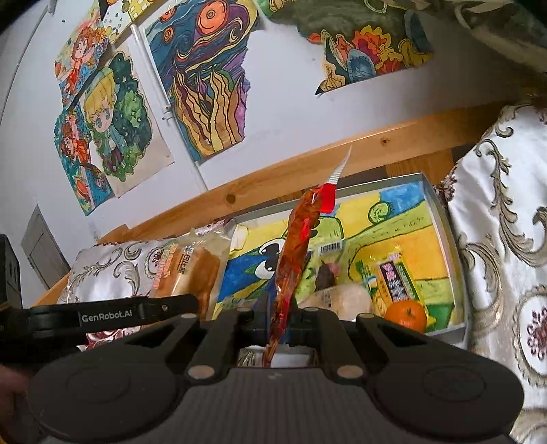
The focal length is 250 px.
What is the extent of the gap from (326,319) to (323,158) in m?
0.332

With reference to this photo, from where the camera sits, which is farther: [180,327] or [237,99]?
[237,99]

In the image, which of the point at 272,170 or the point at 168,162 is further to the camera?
the point at 168,162

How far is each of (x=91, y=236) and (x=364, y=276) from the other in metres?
0.940

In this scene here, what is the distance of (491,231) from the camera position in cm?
18.6

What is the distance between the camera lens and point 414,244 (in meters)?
0.268

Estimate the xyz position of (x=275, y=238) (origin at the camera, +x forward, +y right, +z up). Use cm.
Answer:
(41.7, -0.2, -0.2)

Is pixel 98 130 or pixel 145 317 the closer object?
pixel 145 317

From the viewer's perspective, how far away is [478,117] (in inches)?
10.43

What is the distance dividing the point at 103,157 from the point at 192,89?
35.8 cm

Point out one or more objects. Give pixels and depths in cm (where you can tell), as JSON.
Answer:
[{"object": "red snack packet", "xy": [291, 260]}, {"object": "box", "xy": [441, 219], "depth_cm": 24.4}]

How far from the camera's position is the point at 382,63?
0.329 meters

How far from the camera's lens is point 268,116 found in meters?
0.432

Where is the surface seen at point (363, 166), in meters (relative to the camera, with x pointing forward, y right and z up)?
(0.366, 0.135, 0.109)

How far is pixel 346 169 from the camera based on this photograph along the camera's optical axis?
37.6cm

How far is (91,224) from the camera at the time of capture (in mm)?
734

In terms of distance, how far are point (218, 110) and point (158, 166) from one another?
20.7cm

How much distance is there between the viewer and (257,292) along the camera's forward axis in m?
0.340
